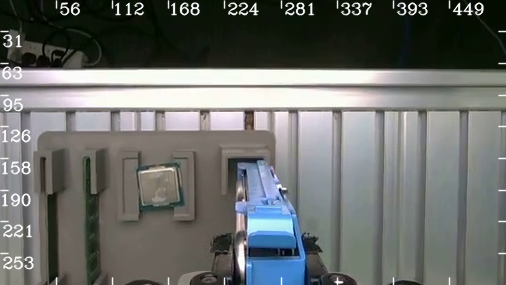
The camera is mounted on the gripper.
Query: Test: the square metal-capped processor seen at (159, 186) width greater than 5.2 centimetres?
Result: No
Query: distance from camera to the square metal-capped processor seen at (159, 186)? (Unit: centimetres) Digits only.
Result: 31.0
